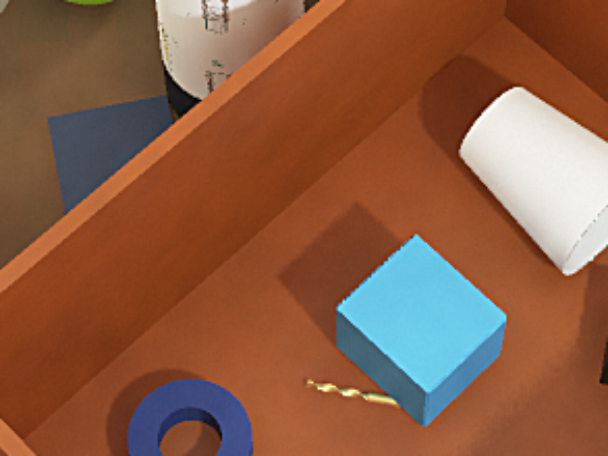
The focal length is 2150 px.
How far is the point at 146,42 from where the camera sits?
3.923 feet

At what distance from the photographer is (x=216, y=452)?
1090 mm

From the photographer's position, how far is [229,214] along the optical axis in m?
1.091

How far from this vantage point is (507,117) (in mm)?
1105

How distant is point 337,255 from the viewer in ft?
3.731

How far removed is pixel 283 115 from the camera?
3.450 feet

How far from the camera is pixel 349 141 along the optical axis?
115.2 cm

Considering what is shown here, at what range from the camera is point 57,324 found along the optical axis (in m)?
1.020
